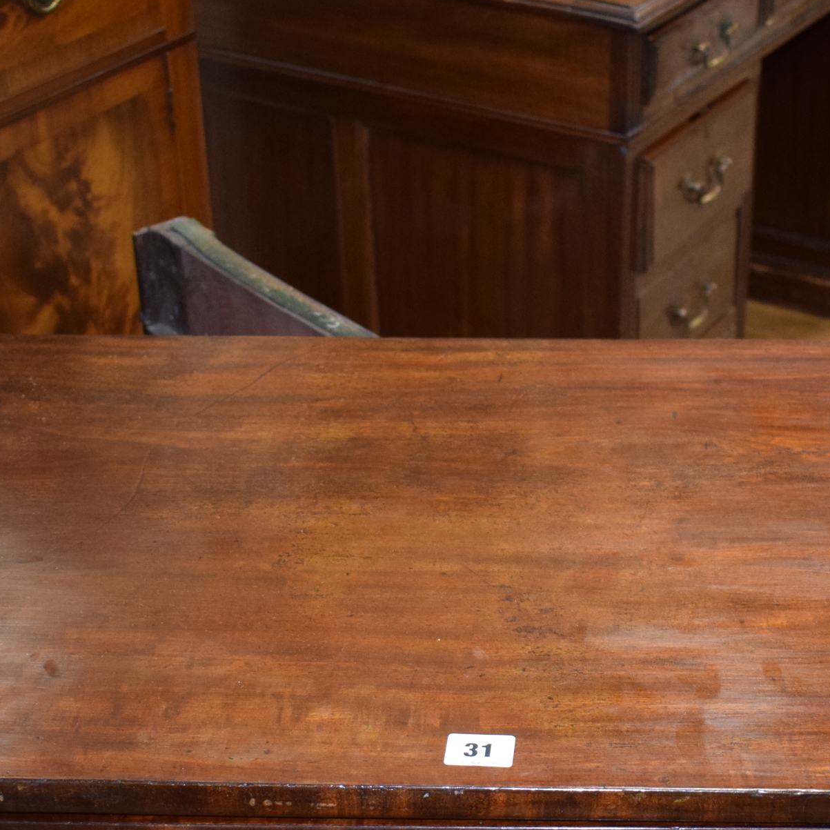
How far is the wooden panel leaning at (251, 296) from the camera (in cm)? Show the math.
Edges: (145, 331), (377, 334)
Actual size ≈ 23.4 cm
Size in the image = √((377 − 145)² + (334 − 331)²) = 232 px
Focal length ≈ 1660 px
Distance = focal length × actual size / size in the image = 1660 × 23.4 / 232 = 167.4 cm
